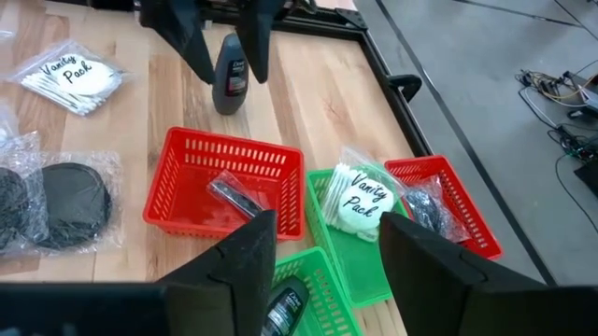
Distance the end effector must still advance to come level with the small dark grey bottle near (x=230, y=88)?
Answer: About 12.0 in.
Say the move that gets the fingers lined up with the small dark grey bottle near (x=230, y=88).
Answer: Left by 3.9 in, up by 0.7 in.
